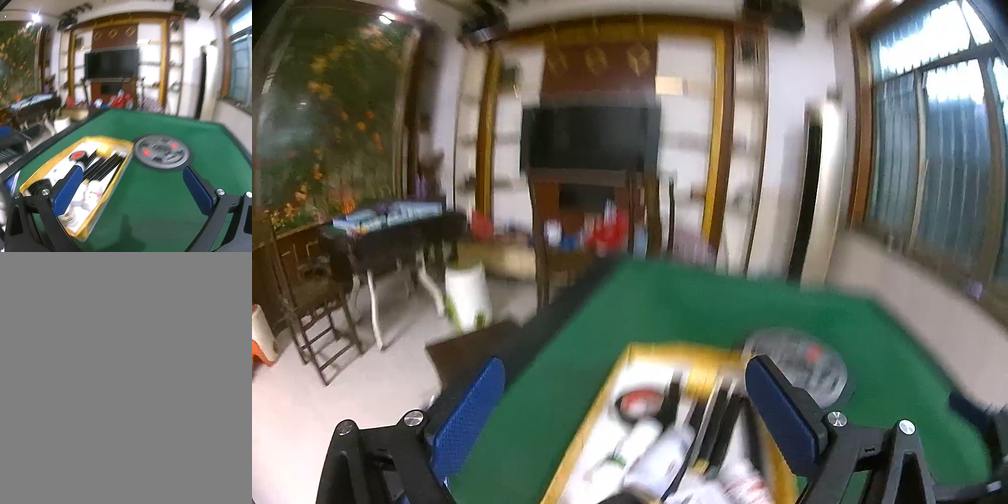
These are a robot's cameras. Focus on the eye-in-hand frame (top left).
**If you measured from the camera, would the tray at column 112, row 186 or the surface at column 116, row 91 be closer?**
Closer: the tray at column 112, row 186

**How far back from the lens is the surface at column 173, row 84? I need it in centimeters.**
Its depth is about 201.6cm.

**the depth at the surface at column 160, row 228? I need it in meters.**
0.151m.

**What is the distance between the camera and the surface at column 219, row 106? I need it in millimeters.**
Somewhere near 1591mm.

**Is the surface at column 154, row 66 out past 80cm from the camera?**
Yes

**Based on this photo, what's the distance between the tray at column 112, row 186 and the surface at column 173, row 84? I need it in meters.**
roughly 2.211m

